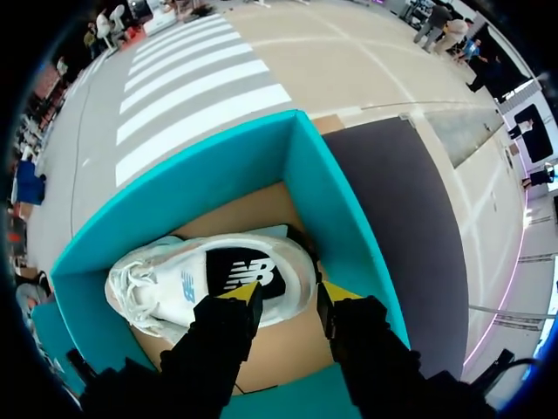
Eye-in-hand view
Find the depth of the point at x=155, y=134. roughly 97.3 cm
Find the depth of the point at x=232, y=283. roughly 17.7 cm
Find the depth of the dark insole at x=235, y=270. roughly 17.9 cm
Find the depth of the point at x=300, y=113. roughly 11.4 cm
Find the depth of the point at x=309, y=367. roughly 20.7 cm
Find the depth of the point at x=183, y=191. roughly 13.8 cm
